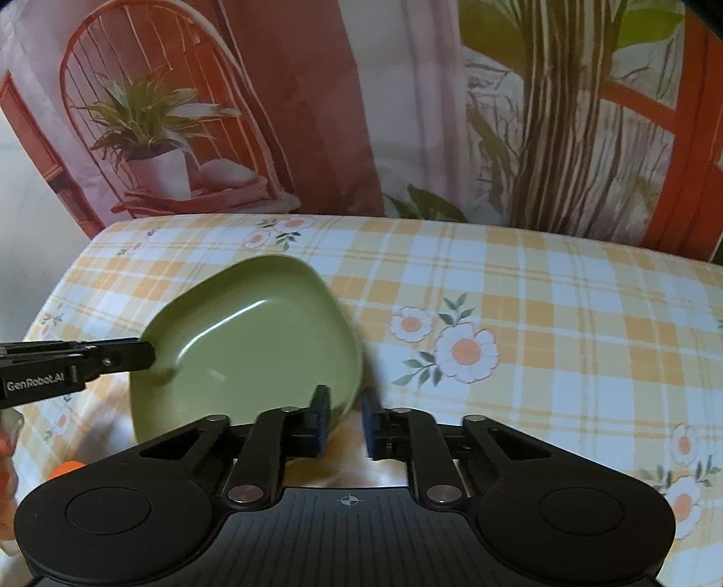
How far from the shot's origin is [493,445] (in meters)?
0.073

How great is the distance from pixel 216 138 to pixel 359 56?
0.692 ft

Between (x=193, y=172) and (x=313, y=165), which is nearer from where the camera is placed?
(x=313, y=165)

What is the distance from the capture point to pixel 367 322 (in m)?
0.219

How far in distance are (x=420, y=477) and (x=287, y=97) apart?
343 mm

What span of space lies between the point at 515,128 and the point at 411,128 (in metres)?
0.096

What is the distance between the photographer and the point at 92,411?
8.82 inches

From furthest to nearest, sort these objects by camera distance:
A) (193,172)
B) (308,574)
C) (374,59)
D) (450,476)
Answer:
(193,172), (374,59), (450,476), (308,574)

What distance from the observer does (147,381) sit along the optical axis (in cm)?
17.9

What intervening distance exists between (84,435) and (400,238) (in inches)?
12.54

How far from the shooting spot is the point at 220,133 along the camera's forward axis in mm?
343

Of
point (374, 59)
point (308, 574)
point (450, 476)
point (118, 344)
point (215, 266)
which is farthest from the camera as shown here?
point (215, 266)

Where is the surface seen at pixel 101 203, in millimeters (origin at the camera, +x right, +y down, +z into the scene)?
(-530, -243, 563)

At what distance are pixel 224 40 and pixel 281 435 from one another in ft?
1.147

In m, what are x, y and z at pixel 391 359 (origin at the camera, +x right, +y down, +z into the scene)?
(0.027, 0.026, 0.199)

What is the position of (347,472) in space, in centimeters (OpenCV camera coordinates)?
(0.1, 8.3, 16.4)

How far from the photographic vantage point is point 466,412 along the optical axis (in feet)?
0.553

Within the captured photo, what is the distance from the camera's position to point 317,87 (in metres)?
0.266

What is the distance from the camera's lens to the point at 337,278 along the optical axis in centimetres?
24.7

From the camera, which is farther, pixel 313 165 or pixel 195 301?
pixel 313 165

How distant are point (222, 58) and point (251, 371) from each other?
0.308 metres

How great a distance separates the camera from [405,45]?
0.205m
